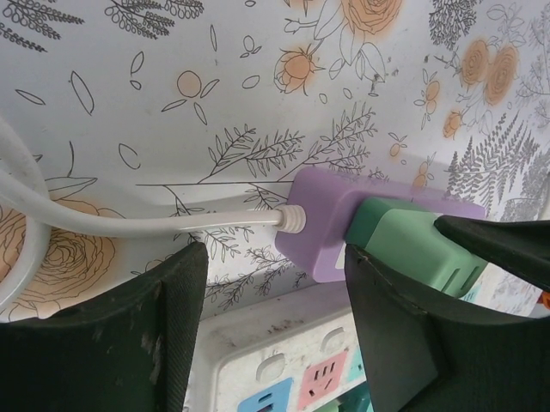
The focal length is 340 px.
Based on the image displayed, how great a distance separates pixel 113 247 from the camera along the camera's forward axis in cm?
13.0

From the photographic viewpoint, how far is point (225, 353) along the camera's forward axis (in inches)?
5.85

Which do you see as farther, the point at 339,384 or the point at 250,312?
the point at 339,384

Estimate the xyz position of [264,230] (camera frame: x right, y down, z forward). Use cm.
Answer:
(-0.4, 1.2, 16.9)

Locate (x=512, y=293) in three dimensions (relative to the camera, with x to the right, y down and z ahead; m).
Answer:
(0.354, 0.127, 0.490)

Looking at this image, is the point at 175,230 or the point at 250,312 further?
the point at 250,312

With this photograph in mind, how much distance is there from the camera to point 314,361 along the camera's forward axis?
18.7 cm

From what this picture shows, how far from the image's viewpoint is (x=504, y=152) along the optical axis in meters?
0.291

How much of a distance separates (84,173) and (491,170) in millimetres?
311

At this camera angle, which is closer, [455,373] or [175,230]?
[455,373]

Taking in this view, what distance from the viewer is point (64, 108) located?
0.340ft

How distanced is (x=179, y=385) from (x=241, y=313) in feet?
0.225

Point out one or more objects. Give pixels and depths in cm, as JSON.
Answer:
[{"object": "purple socket strip", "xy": [331, 219], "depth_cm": 14.7}]

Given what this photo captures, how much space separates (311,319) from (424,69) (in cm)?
15.3

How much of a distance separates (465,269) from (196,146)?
115 millimetres

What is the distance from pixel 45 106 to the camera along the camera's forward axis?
10.1cm

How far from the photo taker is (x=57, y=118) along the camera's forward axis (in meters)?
0.104

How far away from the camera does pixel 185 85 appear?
121 millimetres
